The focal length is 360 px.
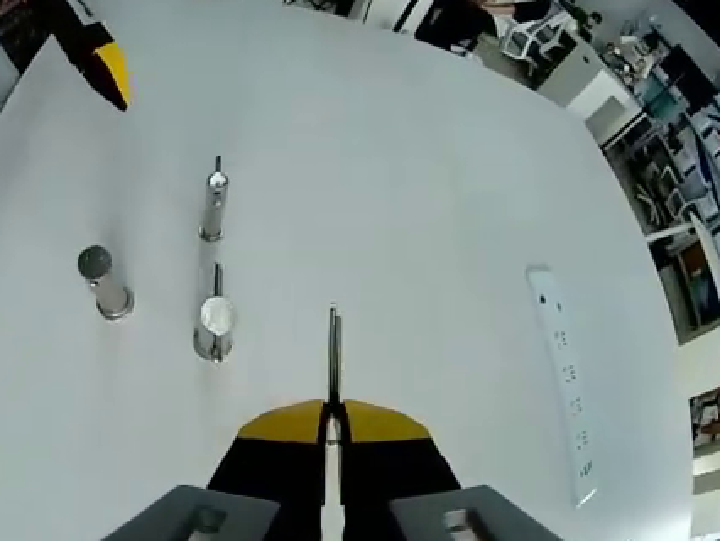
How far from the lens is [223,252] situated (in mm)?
241

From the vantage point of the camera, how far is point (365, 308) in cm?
27.3

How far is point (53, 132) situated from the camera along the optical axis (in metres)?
0.207

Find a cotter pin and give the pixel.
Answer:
[333, 352]

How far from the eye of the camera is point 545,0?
178.0 cm

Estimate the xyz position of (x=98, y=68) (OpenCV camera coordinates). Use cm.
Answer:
(-15.7, -12.3, 14.9)

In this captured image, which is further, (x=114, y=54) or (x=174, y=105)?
(x=174, y=105)

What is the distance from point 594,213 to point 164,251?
0.669 meters

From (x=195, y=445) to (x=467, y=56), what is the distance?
278.0 cm

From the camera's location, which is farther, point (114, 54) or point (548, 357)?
point (548, 357)

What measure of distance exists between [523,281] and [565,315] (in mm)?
86

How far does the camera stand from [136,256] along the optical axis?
210mm

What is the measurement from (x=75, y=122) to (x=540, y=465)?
0.543m

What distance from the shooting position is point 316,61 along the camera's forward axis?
0.383 metres

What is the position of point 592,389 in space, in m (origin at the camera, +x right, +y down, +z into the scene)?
(0.296, 0.153, 0.364)

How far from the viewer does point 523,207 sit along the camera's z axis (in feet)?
1.429

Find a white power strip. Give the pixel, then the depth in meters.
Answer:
(560,372), 0.345 meters

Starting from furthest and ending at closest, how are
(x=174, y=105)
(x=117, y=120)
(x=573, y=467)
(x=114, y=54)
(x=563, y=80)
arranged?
(x=563, y=80) → (x=573, y=467) → (x=174, y=105) → (x=117, y=120) → (x=114, y=54)

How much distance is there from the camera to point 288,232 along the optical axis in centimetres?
27.1
